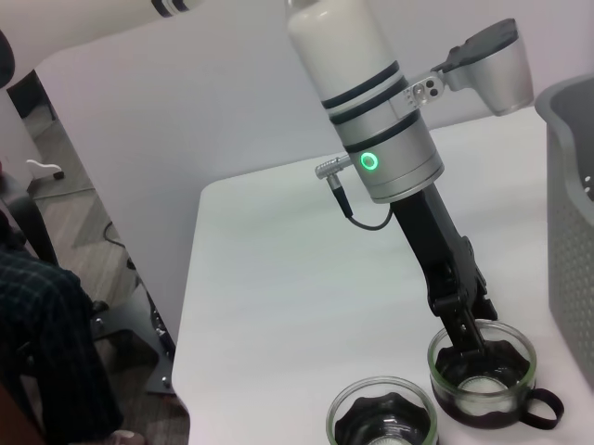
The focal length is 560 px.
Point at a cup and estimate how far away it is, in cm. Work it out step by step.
Position in the image: (380, 410)
Edges: (329, 410), (434, 410)
Span in pixels = 434 - 329 = 105 px
Real span ≈ 7.2 cm
Distance from the camera = focal length × real span / span in pixels = 560 × 7.2 / 105 = 38.4 cm
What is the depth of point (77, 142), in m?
0.81
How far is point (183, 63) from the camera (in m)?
0.74
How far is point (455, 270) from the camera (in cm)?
39.8
